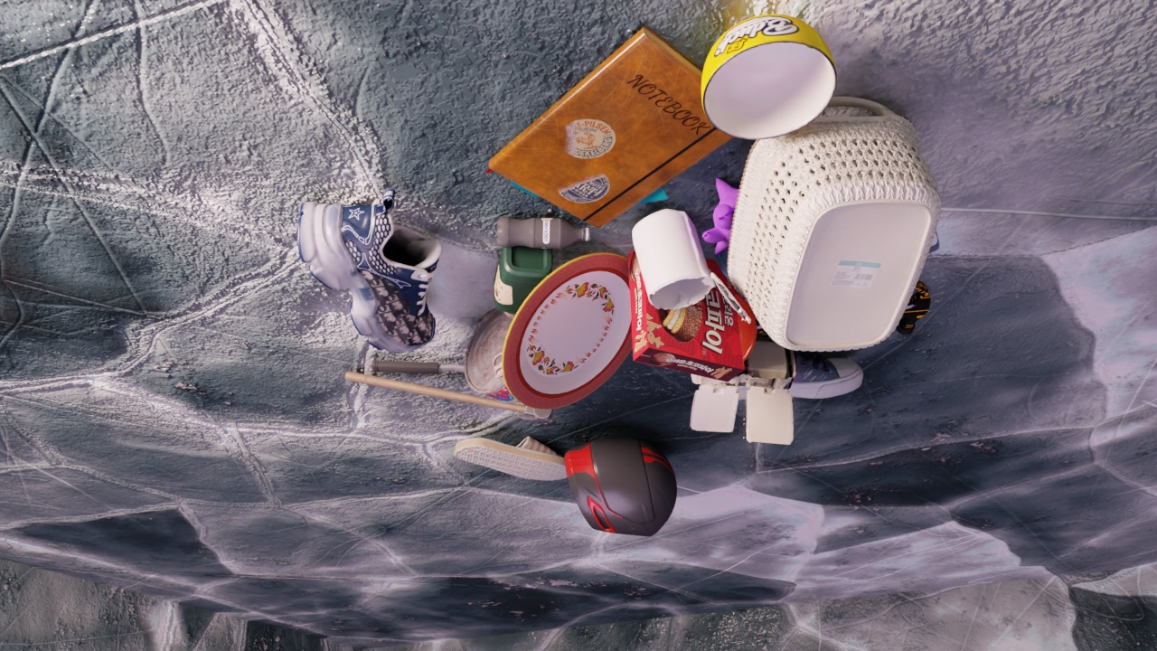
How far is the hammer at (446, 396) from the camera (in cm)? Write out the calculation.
Edge pixels: (344, 376), (549, 417)
Real span across the line of sight ≈ 32.9 cm
Span in pixels = sqrt((549 - 344)^2 + (417 - 376)^2) = 209 px
Focal length ≈ 830 px
Distance from the camera = focal length * real span / span in pixels = 830 * 32.9 / 209 = 130.7 cm
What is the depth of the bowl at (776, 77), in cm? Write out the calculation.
Edge pixels: (701, 77), (836, 77)
Real span across the line of sight ≈ 12.1 cm
Span in pixels = 836 - 701 = 135 px
Distance from the camera = focal length * real span / span in pixels = 830 * 12.1 / 135 = 74.4 cm
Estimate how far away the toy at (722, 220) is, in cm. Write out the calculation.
Edge pixels: (732, 187), (715, 253)
Real span across the line of sight ≈ 7.8 cm
Span in pixels = sqrt((732 - 715)^2 + (253 - 187)^2) = 68 px
Distance from the camera = focal length * real span / span in pixels = 830 * 7.8 / 68 = 95.2 cm
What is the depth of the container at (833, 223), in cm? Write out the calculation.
Edge pixels: (835, 97), (835, 352)
Real span across the line of sight ≈ 26.1 cm
Span in pixels = 352 - 97 = 255 px
Distance from the camera = focal length * real span / span in pixels = 830 * 26.1 / 255 = 85.0 cm
